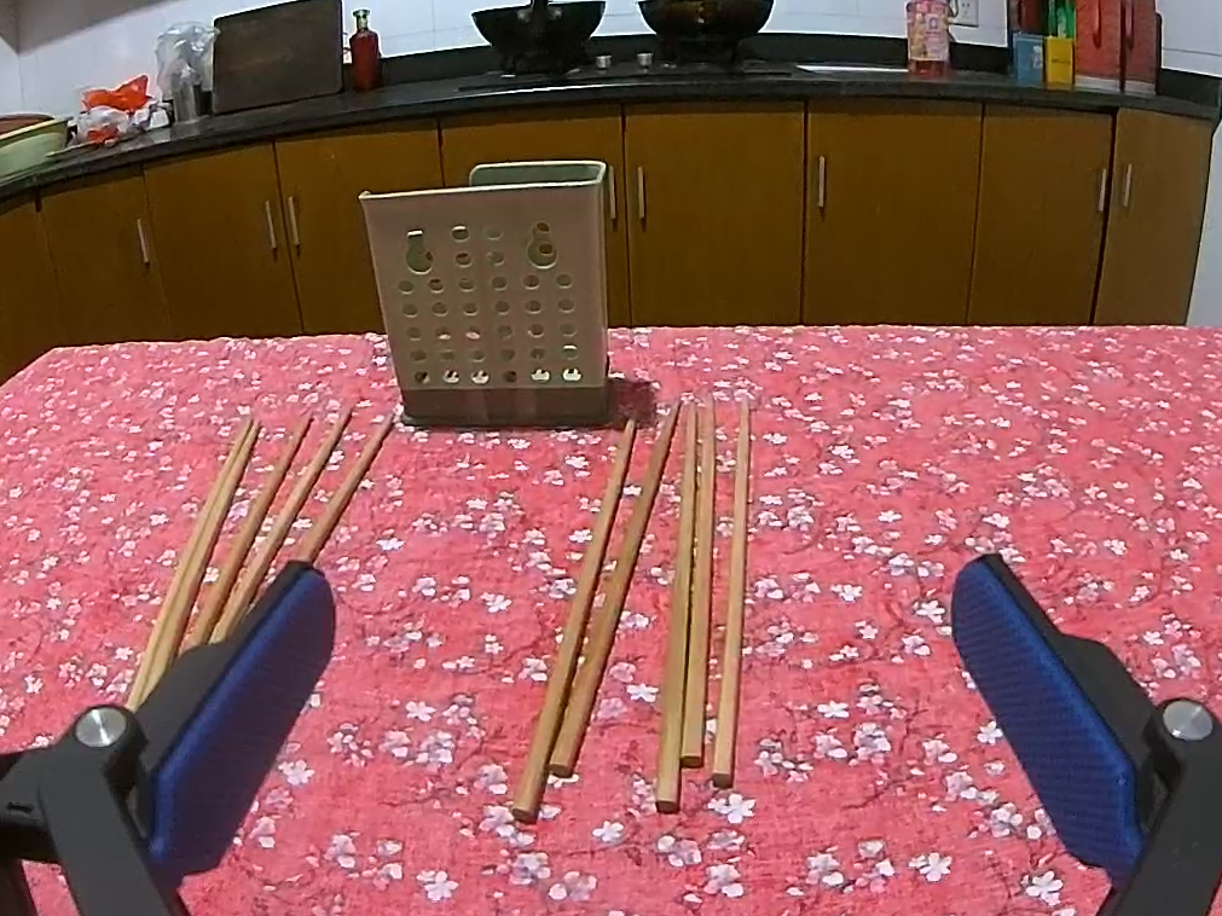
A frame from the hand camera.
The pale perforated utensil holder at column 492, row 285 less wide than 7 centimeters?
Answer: no
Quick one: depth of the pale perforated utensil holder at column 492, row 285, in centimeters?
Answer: It's 39.8 centimeters away.
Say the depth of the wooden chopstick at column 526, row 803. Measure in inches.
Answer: That's 7.9 inches.
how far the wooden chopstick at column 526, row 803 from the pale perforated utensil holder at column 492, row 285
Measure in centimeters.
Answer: Estimated: 27.1 centimeters.
